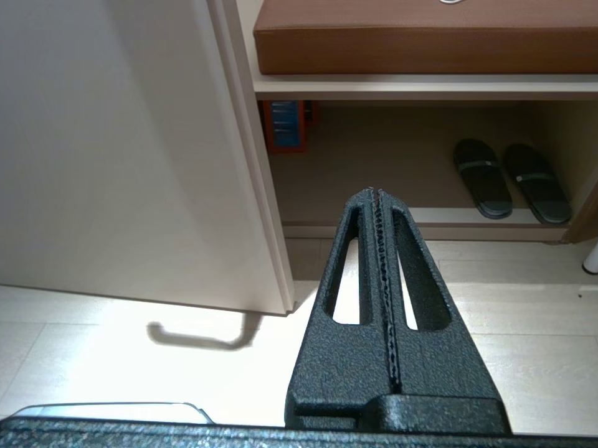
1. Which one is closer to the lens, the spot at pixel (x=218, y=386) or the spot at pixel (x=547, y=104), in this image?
The spot at pixel (x=218, y=386)
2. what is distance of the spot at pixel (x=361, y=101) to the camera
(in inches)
50.0 in
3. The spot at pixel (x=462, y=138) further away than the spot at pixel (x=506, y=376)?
Yes
